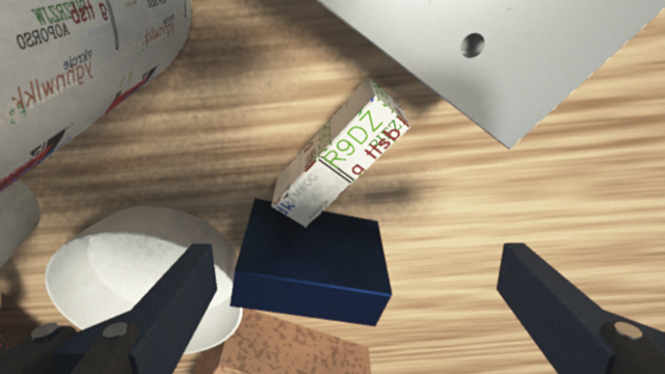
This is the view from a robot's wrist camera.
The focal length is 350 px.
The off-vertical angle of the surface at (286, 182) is 1°.
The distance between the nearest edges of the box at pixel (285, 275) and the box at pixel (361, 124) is 0.7cm.
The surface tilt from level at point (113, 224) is 79°.
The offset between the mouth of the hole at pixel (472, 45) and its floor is 0.8cm.
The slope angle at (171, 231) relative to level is 79°.
